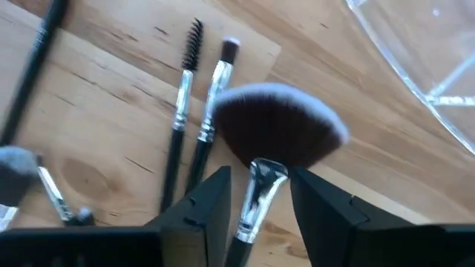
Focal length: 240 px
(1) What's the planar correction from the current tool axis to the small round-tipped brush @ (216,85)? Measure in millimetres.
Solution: Left: 24 mm and up: 35 mm.
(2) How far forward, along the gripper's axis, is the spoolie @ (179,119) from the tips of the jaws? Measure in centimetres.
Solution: 2.5 cm.
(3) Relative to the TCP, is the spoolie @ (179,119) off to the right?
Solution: No.
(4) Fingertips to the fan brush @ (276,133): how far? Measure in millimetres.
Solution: 25 mm.
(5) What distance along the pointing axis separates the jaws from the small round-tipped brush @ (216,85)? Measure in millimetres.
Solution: 30 mm.
